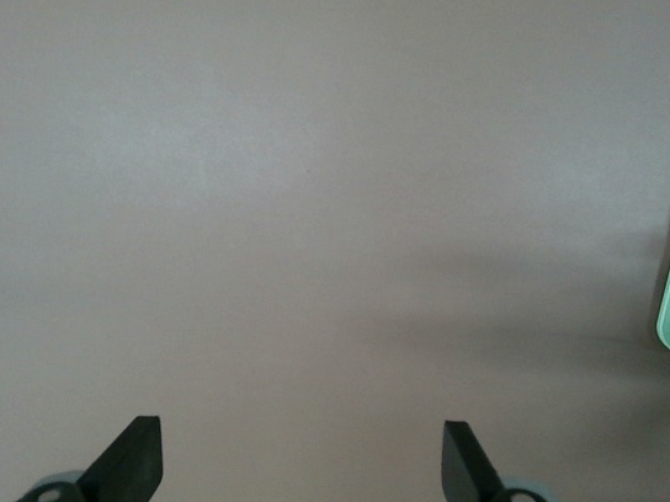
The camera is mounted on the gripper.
Judging by eye, the point at (445, 410) is 584 mm from the camera.
Looking through the camera, the point at (601, 266) is about 561 mm away.
A straight line from the point at (445, 410) to the point at (554, 494) would be 180 mm long.
The picture puts the point at (111, 60) at a depth of 553 mm.
Relative to the camera, the point at (554, 494) sits at a depth of 590 mm.
The distance between the camera and the point at (292, 39) comes out to 545 mm.
The point at (26, 235) lies at roughly 577 mm from the camera.
